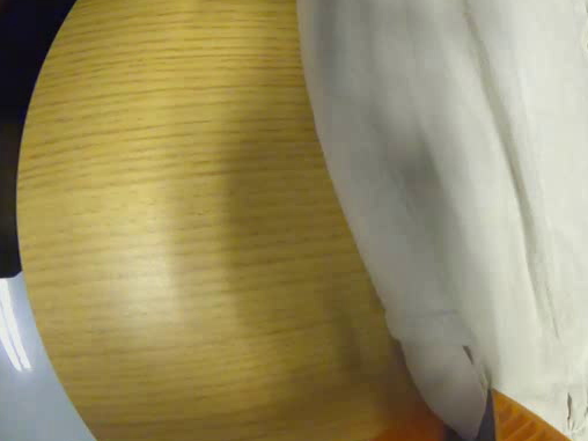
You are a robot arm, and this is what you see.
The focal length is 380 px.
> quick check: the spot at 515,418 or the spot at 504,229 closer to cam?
the spot at 515,418
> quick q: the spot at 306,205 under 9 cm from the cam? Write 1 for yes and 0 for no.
0
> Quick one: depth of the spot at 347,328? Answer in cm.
12.4 cm
